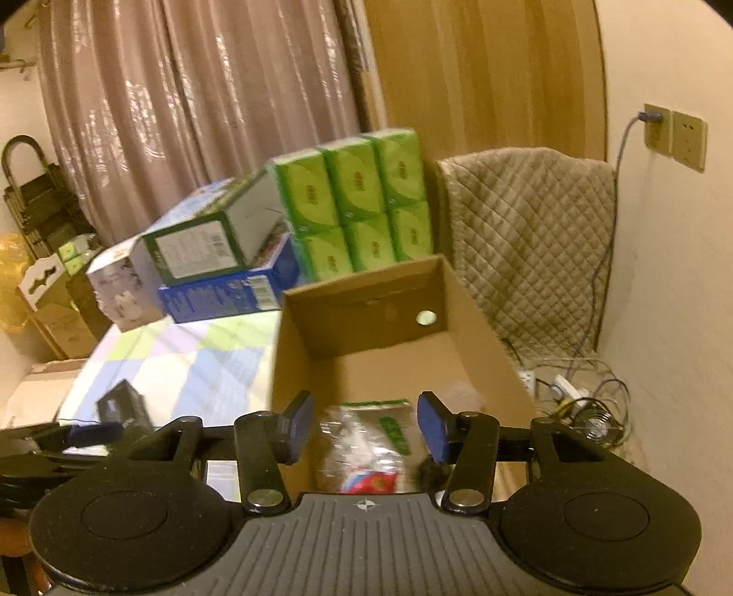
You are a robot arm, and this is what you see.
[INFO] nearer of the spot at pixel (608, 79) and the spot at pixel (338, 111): spot at pixel (608, 79)
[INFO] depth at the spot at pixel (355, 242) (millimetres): 592
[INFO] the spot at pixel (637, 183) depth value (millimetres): 500
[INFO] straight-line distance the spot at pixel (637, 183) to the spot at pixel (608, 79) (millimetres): 244
